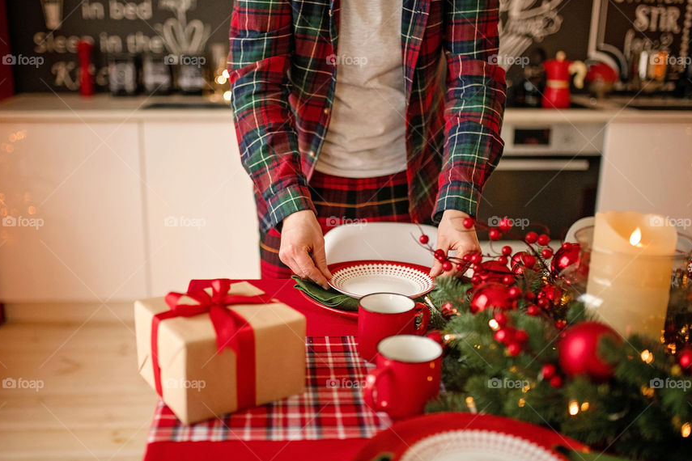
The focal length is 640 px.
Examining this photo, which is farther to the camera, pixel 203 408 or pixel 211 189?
pixel 211 189

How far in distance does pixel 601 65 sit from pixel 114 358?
90.8 inches

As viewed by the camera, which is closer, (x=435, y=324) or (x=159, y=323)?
(x=159, y=323)

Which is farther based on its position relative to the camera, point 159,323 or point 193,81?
point 193,81

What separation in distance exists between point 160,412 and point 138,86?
2309mm

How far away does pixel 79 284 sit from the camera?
8.28 ft

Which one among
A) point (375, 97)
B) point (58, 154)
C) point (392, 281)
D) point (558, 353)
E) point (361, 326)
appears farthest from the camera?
point (58, 154)

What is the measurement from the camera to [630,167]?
2485mm

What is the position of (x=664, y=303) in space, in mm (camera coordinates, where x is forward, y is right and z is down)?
(685, 336, 77)

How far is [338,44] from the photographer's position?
52.2 inches

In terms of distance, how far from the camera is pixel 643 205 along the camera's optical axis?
2.52 metres

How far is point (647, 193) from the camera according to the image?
8.26 feet

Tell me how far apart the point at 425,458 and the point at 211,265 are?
2.02 meters

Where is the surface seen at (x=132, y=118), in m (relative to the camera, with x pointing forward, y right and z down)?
(2.36, -0.79, -0.41)

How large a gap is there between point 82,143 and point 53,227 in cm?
35

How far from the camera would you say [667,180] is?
2.51m

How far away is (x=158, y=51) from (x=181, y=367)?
240cm

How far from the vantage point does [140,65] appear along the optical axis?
2744 millimetres

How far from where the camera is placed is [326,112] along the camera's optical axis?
1356 millimetres

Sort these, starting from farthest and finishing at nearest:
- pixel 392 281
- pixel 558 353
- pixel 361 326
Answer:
pixel 392 281 → pixel 361 326 → pixel 558 353

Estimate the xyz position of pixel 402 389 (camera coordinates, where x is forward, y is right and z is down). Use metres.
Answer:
(0.69, 0.06, 0.17)

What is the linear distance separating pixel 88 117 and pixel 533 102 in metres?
1.72

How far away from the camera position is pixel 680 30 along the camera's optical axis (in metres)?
2.84
